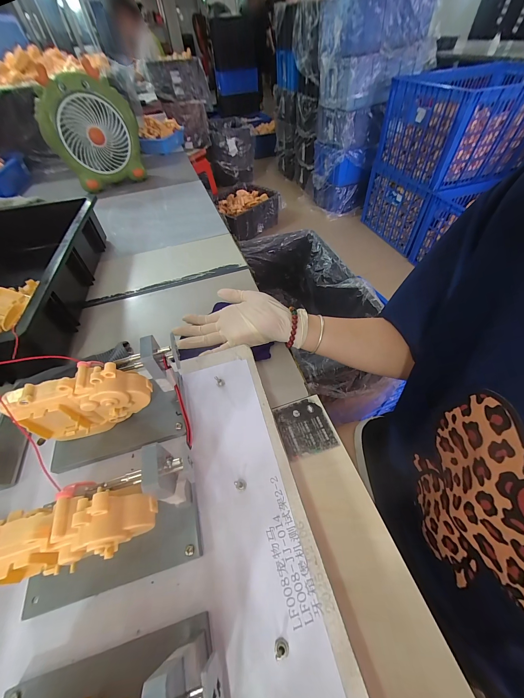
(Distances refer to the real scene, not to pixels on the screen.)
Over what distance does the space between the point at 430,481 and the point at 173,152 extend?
4.431 feet

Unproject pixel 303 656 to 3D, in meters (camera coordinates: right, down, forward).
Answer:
(0.026, 0.191, 0.162)

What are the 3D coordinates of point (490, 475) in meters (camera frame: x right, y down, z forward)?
(0.171, 0.095, 0.194)

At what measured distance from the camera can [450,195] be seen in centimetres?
154.2

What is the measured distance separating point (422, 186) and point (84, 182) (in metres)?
1.733

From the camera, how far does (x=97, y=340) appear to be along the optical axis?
0.419 metres

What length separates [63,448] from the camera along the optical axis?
0.237m

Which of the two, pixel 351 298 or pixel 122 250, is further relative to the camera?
pixel 351 298

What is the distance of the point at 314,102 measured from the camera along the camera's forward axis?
203.1 centimetres

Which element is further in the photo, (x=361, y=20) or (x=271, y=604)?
(x=361, y=20)

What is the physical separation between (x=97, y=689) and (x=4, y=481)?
0.549 ft

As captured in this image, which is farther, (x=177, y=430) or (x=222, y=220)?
(x=222, y=220)

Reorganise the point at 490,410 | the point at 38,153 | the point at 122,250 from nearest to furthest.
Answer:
the point at 490,410, the point at 122,250, the point at 38,153

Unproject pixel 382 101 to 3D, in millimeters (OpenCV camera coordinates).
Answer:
(809, -1664, 1748)

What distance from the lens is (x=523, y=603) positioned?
0.179 m

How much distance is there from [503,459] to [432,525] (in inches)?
5.27

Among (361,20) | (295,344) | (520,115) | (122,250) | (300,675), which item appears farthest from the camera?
(361,20)

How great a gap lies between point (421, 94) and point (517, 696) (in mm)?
2223

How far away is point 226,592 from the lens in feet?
0.598

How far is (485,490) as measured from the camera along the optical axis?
0.652 feet

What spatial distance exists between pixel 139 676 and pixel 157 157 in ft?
4.462

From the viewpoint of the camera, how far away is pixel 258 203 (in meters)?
1.959

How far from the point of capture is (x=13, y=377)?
0.364 m
